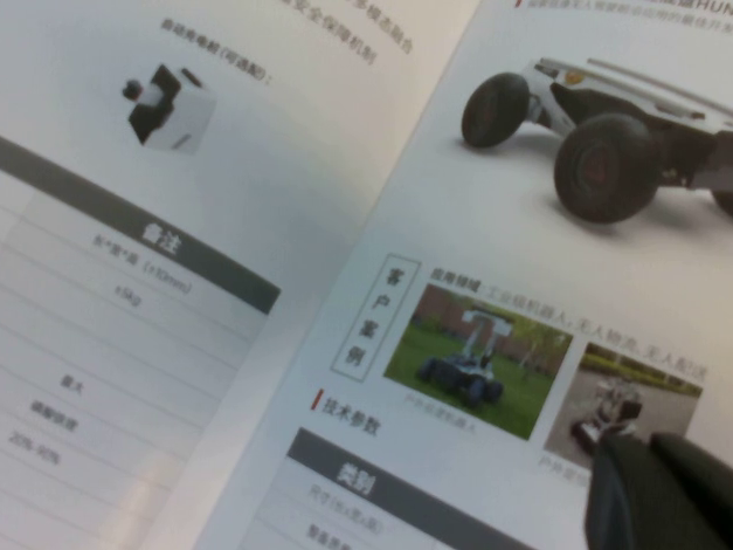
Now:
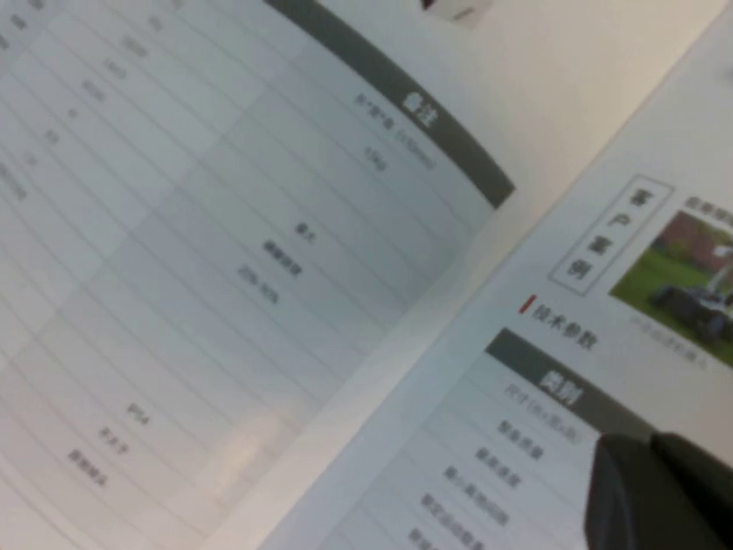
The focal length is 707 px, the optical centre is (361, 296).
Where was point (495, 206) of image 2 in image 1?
[265, 312]
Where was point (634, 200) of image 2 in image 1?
[390, 280]
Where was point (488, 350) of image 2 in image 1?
[289, 454]
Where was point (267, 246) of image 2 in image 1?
[34, 407]
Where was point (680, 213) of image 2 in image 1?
[429, 286]
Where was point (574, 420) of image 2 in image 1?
[373, 509]
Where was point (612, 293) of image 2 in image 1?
[385, 374]
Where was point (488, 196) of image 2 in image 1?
[254, 304]
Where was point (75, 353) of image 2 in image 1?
out of view
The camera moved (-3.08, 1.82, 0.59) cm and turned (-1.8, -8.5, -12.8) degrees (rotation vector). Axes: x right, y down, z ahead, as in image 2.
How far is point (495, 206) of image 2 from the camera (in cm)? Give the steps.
In image 1: (265, 312)
Lens distortion: small
Without the rotation = (265, 312) rotated by (1.8, 8.5, 12.8) degrees = (371, 280)
Parallax in x = 371 - 495 = -124 px
Pixels from centre = 371 - 361 = 10 px
Depth = (focal length · move right - pixels from centre · move ahead) / parallax = (707 · (-3.08) - 10 · 0.59) / (-124) = (-2177.56 - 5.9) / (-124) = -2183.46 / (-124) = 17.6 cm
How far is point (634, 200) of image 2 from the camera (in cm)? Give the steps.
In image 1: (390, 280)
Lens distortion: small
Without the rotation = (390, 280) rotated by (1.8, 8.5, 12.8) degrees = (501, 276)
Parallax in x = 501 - 634 = -133 px
Pixels from centre = 501 - 361 = 140 px
Depth = (focal length · move right - pixels from centre · move ahead) / parallax = (707 · (-3.08) - 140 · 0.59) / (-133) = (-2177.56 - 82.6) / (-133) = -2260.16 / (-133) = 17.0 cm
